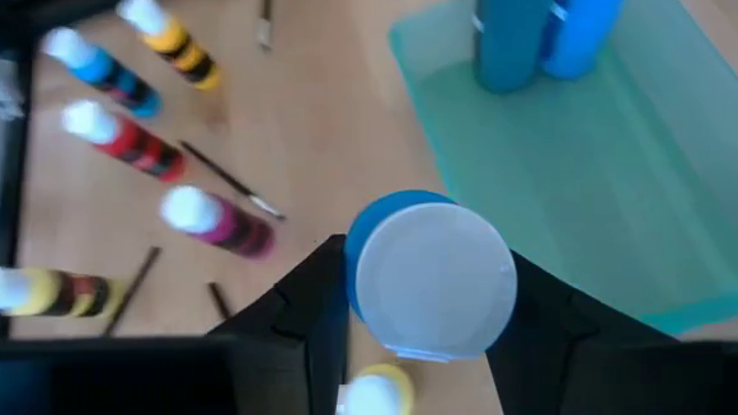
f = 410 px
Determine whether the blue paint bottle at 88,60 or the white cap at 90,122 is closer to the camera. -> the white cap
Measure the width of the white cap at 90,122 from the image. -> 2.7 cm
